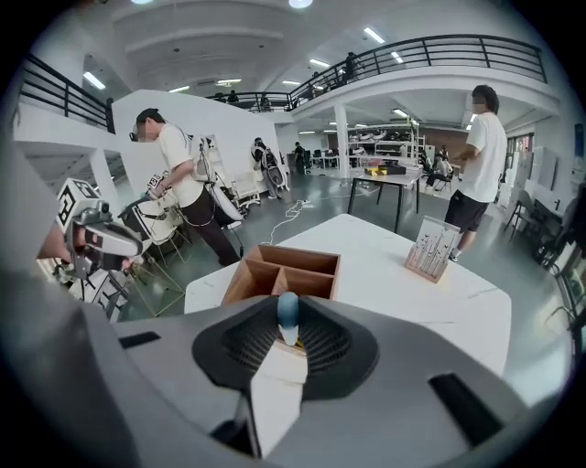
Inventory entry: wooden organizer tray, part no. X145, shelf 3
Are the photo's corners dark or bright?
Dark

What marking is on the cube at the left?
It has a black and white square pattern, like a printed marker.

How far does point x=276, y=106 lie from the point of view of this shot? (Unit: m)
4.39 meters

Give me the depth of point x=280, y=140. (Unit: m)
4.97 meters

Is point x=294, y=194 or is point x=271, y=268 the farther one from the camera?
Point x=294, y=194

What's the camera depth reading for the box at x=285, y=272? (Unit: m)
0.25 meters

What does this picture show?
A gripper holds a small blue and white object near a white table with a divided wooden box, in a large room with several people.

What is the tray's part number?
X145

